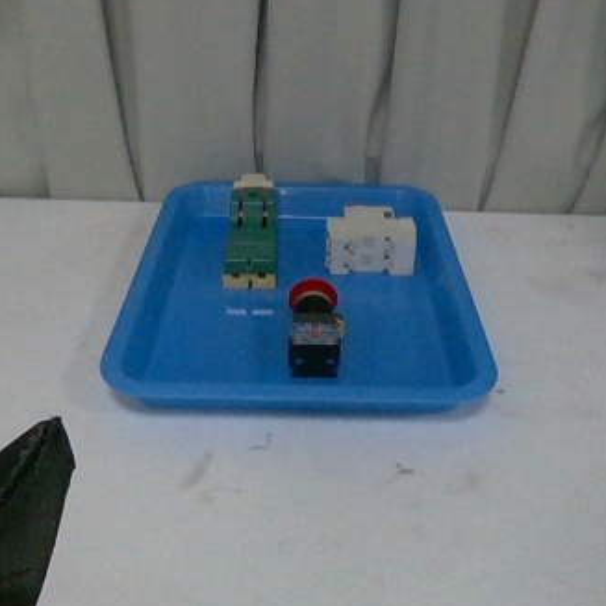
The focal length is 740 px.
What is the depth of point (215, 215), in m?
0.73
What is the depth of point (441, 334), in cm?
56.3
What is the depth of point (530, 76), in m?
0.67
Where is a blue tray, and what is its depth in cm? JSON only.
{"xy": [184, 345], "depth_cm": 55.2}
